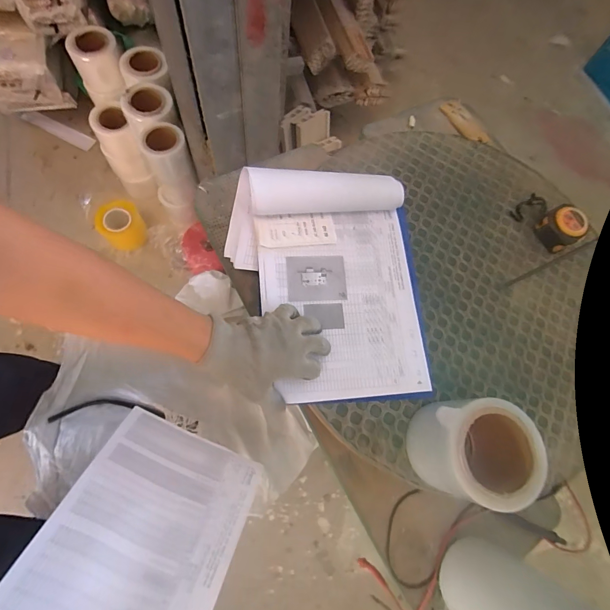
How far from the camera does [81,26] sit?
0.94 m

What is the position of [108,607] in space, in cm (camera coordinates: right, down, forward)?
(-20.5, 31.6, 36.5)

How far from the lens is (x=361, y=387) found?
450 mm

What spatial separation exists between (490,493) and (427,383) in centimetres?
14.4

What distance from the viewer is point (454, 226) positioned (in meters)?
0.55

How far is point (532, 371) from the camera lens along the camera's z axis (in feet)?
1.62

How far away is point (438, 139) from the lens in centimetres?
59.4

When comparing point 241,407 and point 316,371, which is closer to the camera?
point 316,371

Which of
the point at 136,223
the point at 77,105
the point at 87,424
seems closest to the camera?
the point at 87,424

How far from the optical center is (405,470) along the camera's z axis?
0.43 meters

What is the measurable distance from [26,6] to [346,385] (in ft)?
3.97

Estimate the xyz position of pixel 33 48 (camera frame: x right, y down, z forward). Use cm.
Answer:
(-79.8, -75.4, 102.8)

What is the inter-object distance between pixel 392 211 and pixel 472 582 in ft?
1.52

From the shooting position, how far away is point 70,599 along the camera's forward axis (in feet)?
1.17

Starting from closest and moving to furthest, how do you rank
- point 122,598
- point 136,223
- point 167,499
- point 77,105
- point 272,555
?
point 122,598, point 167,499, point 272,555, point 136,223, point 77,105

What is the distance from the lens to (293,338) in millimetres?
389

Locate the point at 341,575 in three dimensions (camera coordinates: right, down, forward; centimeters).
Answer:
(9.7, 72.4, 93.9)

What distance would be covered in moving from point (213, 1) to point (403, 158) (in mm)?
375

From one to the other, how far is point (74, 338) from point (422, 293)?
2.337 ft

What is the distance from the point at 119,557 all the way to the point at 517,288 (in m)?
0.63

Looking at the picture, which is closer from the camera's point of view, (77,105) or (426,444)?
(426,444)

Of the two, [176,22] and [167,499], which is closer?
[167,499]

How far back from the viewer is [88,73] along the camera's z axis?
94.5 centimetres
